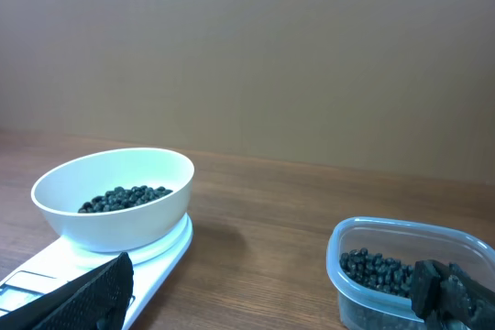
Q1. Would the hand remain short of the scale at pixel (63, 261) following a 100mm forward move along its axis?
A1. yes

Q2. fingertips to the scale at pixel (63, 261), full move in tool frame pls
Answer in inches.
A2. left by 9.2, down by 6.3, forward by 6.9

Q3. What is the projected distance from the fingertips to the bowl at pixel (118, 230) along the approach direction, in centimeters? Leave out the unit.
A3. 16.1

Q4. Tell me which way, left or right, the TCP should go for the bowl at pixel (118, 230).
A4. left

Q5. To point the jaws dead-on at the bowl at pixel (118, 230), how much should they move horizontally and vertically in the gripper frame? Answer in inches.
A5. left by 6.1, down by 4.2

